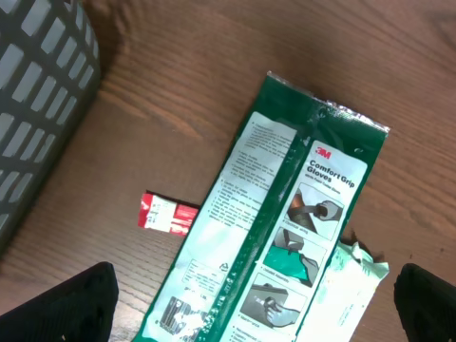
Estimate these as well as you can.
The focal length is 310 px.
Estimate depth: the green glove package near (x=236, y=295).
about 0.283 m
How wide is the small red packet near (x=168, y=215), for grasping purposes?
about 0.031 m
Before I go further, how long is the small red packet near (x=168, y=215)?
about 0.053 m
